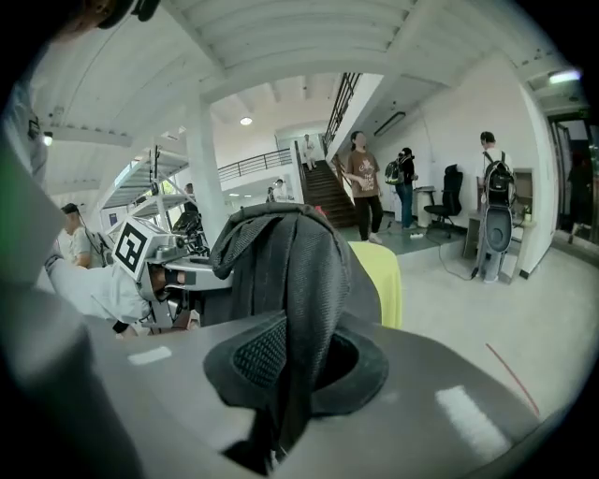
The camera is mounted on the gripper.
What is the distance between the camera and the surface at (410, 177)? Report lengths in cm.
It's about 208.4 centimetres away.

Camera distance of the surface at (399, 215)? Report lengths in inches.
Approximately 119.3 inches.

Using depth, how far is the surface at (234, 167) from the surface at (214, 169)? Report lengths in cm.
I'd say 608.0 centimetres.

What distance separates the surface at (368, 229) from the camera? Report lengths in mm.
It's 1985 millimetres away.

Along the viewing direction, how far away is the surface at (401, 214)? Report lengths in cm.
Its depth is about 253.0 centimetres.

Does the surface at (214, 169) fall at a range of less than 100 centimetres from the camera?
no

